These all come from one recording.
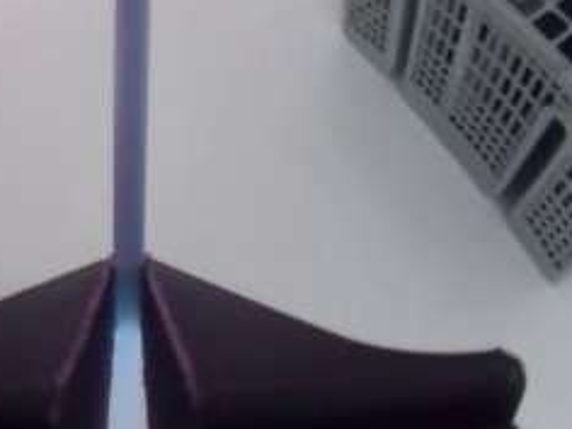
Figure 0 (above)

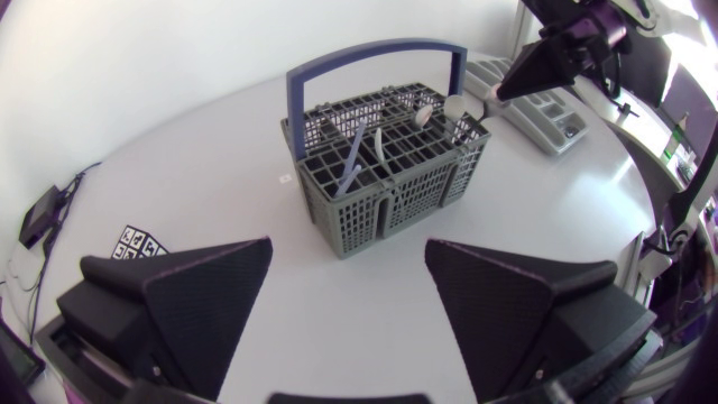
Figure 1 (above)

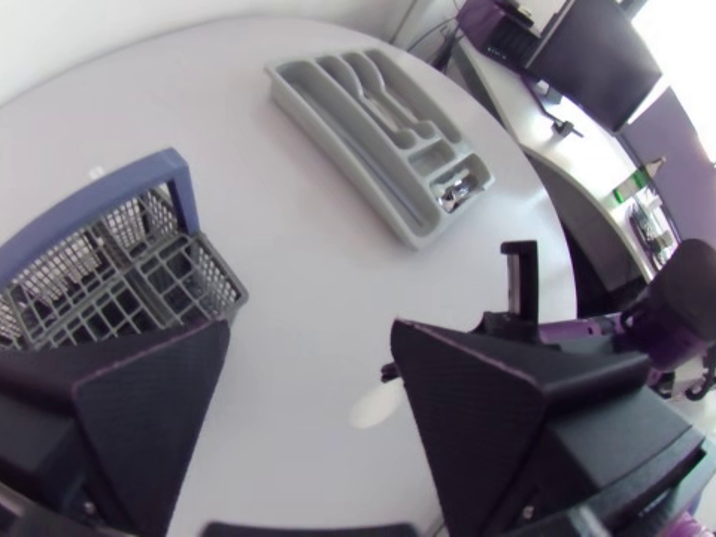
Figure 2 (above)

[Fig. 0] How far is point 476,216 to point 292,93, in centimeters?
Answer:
13.4
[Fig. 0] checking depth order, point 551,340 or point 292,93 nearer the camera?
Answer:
point 551,340
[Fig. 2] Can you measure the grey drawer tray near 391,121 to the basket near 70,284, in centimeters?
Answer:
55.2
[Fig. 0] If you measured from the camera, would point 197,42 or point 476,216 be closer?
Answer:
point 476,216
